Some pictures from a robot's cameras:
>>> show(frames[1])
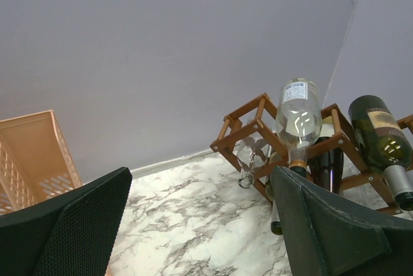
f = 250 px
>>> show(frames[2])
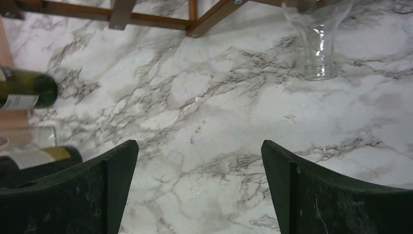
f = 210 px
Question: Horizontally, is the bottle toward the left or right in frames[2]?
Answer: Left

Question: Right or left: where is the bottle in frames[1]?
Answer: Right

